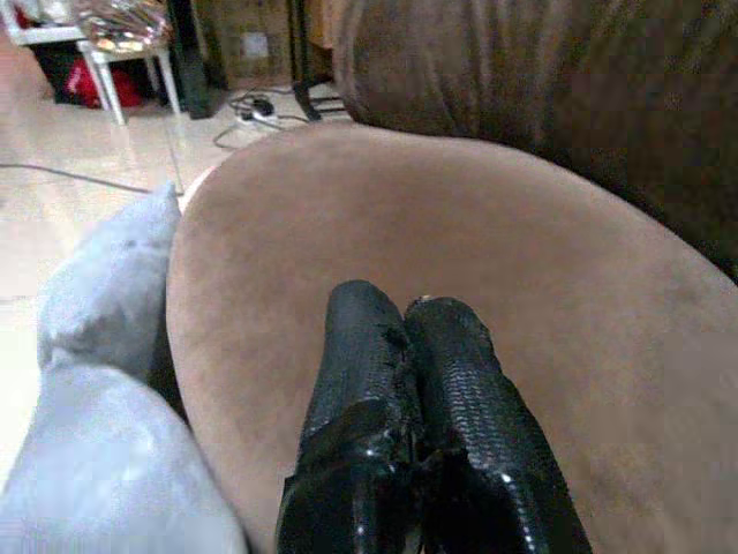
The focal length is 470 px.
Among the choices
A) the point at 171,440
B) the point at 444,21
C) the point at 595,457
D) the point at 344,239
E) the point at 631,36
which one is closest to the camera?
the point at 595,457

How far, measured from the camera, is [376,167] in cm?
51.7

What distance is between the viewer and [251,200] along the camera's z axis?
1.546 feet

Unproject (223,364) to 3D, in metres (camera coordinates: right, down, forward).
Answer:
(-0.098, 0.062, 0.319)

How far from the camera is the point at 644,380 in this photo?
1.013 ft

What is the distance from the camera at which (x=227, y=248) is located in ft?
1.361

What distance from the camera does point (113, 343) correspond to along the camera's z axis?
41.2 centimetres

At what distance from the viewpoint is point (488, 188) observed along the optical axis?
499 mm

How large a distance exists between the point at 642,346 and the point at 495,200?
204 mm

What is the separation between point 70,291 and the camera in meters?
0.421

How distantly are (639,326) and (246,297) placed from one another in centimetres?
29.7

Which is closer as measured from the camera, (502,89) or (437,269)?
(437,269)

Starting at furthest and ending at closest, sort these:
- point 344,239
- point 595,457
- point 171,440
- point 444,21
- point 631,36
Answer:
1. point 444,21
2. point 631,36
3. point 344,239
4. point 171,440
5. point 595,457

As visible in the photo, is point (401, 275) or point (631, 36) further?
point (631, 36)

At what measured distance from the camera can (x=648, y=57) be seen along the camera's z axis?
0.498 metres

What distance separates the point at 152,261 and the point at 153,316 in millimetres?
63

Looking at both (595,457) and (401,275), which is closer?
(595,457)

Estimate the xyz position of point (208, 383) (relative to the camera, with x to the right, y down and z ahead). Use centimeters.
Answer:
(-10.7, 7.4, 31.4)

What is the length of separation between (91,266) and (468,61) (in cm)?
52.1

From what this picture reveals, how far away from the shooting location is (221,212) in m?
0.465

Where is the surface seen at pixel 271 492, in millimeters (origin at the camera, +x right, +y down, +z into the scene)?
(-52, 119, 255)

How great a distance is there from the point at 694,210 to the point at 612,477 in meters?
0.333

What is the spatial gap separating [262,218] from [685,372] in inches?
14.15
